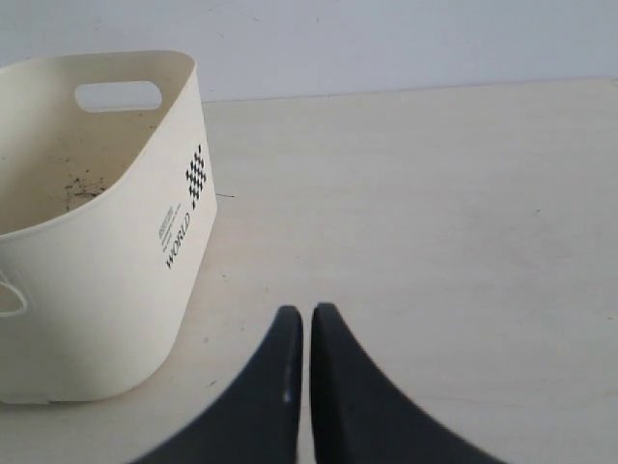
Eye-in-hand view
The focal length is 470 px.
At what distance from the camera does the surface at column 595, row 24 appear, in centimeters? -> 59.6 cm
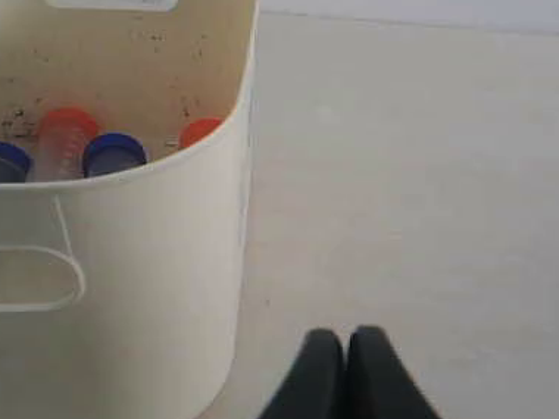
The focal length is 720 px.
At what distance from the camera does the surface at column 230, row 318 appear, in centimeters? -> 31.4 cm
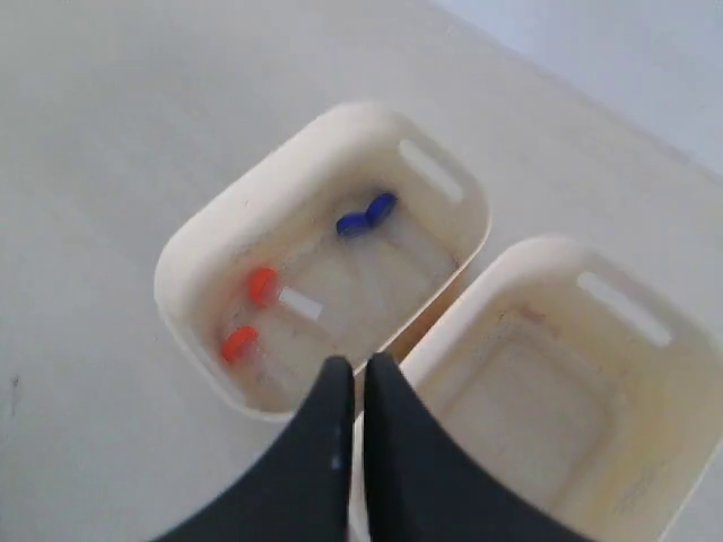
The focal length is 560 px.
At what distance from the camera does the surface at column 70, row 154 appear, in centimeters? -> 63.0 cm
